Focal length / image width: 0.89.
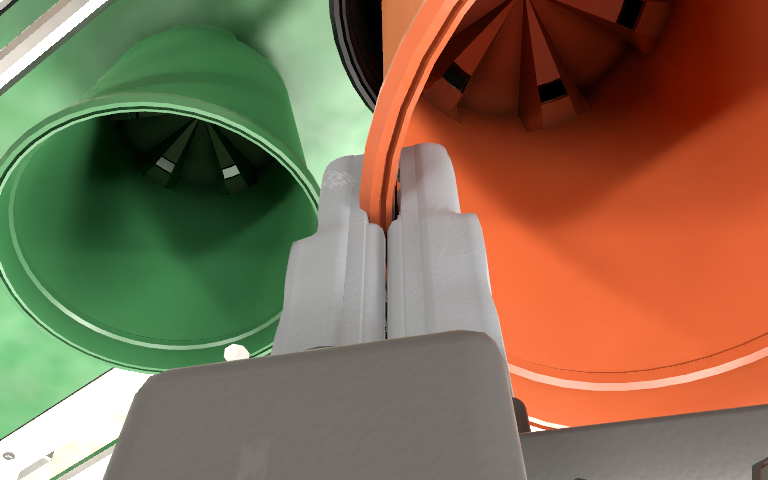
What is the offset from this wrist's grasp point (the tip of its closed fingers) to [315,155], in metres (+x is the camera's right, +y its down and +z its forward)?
(-0.049, -0.048, 0.308)

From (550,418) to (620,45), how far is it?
17.5 cm

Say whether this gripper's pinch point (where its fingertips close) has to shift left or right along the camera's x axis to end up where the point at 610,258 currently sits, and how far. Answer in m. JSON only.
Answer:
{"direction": "right", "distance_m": 0.072}

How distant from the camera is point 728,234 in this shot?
0.213m

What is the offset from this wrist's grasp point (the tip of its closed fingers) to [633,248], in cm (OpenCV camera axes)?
(8.0, 1.2, 6.9)

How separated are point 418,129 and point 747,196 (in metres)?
0.107

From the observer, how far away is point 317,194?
298 millimetres

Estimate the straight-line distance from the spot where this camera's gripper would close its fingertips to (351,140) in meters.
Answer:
0.311

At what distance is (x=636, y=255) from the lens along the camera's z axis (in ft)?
0.737

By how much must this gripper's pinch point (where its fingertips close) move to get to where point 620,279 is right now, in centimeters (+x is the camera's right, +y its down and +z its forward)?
(7.2, 2.1, 6.1)

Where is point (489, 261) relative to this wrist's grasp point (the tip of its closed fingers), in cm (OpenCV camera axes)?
(3.0, 1.5, 5.4)

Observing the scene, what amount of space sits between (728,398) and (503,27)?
16.1cm

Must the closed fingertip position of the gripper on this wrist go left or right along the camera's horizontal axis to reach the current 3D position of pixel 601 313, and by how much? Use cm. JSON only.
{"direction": "right", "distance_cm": 6.3}

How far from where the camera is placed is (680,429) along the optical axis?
69 mm

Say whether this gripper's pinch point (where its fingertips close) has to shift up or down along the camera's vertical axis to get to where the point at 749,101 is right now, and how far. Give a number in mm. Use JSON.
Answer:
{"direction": "up", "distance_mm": 36}

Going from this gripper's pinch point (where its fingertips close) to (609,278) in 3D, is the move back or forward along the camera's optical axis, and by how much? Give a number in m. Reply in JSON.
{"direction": "forward", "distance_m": 0.062}

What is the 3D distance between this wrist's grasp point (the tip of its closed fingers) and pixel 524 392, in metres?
0.060

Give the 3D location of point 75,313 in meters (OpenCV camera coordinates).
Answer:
(-0.152, 0.036, 0.339)

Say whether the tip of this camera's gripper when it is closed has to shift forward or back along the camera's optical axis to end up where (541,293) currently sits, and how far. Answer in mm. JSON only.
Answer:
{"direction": "forward", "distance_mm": 53}

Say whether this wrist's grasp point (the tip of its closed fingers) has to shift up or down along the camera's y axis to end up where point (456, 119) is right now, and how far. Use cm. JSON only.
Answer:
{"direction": "up", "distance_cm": 4.0}
